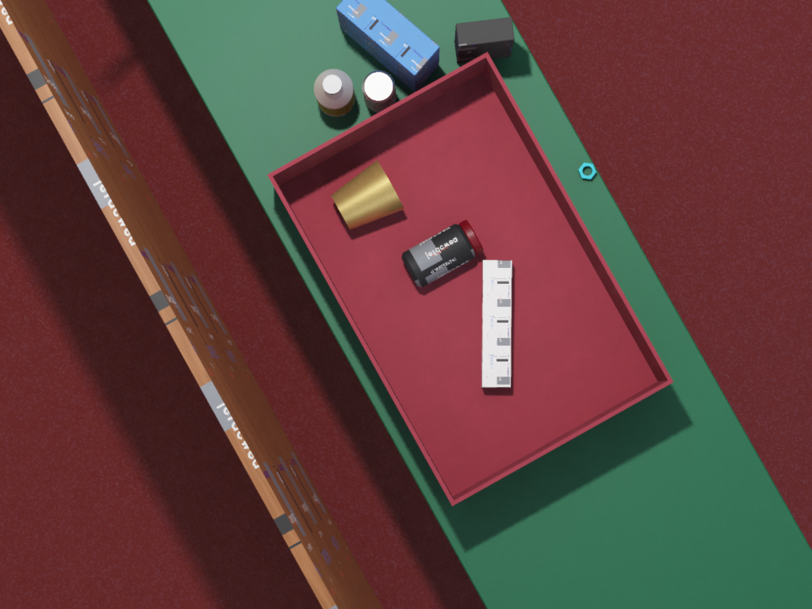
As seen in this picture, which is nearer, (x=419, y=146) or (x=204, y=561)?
(x=419, y=146)

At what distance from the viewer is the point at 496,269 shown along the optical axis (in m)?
3.928

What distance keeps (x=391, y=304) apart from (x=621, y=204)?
0.860 m

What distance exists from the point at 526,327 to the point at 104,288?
1.066 meters

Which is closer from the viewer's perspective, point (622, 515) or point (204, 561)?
point (622, 515)

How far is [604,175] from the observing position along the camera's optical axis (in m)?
4.677

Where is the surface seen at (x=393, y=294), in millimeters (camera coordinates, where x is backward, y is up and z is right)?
(-3963, 16, -20)

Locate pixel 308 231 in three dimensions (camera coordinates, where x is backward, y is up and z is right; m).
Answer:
(-3.969, 0.121, -0.162)

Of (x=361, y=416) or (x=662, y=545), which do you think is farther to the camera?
(x=361, y=416)

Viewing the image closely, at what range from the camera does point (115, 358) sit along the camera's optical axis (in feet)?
15.321

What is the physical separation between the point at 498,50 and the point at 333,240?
0.416m

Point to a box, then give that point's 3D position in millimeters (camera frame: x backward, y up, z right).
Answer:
(484, 39), at (-3786, 418, 123)

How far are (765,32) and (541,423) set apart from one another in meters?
1.138

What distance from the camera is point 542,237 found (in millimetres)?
3965

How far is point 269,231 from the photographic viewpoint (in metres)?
4.678

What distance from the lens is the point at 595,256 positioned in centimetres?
382.9

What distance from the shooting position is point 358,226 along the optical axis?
3.919 metres

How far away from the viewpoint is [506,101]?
3.871m
